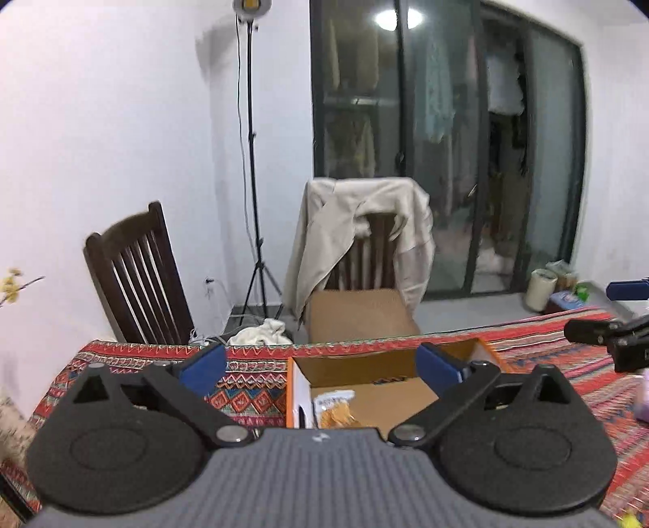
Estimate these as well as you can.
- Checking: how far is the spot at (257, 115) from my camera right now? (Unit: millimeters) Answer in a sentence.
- Relative to the camera, the spot at (257, 115) sits at a depth of 1520 mm.
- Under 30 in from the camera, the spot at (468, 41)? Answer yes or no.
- No
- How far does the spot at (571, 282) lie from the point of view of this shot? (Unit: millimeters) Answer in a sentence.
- From where the picture was taken, the spot at (571, 282) is about 1739 mm away.
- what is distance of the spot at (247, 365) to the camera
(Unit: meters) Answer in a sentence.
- Relative to the camera, the spot at (247, 365) sits at a depth of 0.523 m.
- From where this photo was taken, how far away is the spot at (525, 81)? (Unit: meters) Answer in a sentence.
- The range from the camera to the spot at (525, 81) is 1.674 m.
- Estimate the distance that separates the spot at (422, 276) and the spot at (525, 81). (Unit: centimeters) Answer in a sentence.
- A straight line from the spot at (422, 276) to the spot at (525, 81) would be 202.6 cm long.
